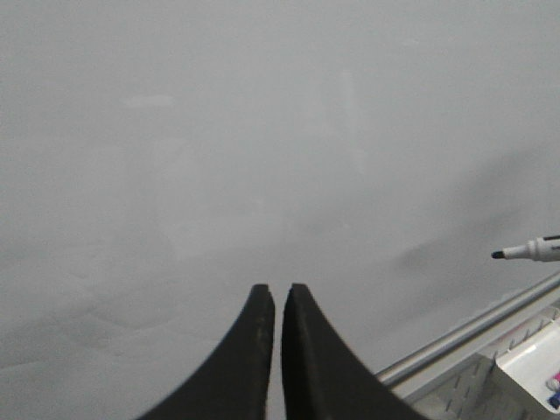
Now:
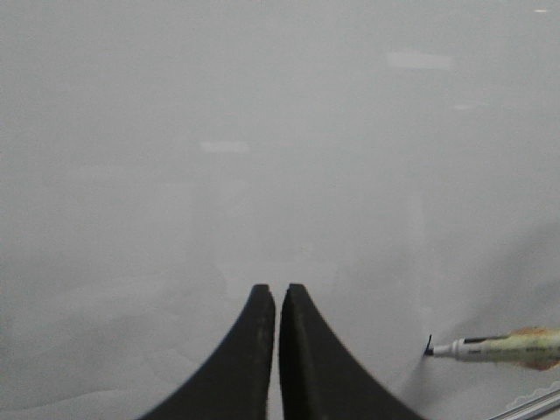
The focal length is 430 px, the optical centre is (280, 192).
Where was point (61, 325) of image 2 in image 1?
out of view
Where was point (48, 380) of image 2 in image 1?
out of view
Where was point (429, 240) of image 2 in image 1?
[372, 181]
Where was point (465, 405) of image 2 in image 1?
[419, 331]
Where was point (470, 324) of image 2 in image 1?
[418, 257]
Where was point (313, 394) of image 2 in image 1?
on the gripper
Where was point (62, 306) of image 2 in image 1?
out of view
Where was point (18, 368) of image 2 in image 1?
out of view
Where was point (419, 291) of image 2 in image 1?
[367, 232]
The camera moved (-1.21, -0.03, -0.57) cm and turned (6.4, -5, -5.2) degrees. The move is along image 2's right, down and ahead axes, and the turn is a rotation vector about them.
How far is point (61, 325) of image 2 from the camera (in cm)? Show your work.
In image 1: out of view, so can't triangulate
Estimated depth: about 18.1 cm
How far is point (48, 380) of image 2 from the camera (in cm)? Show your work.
In image 1: out of view, so can't triangulate
Estimated depth: about 18.8 cm
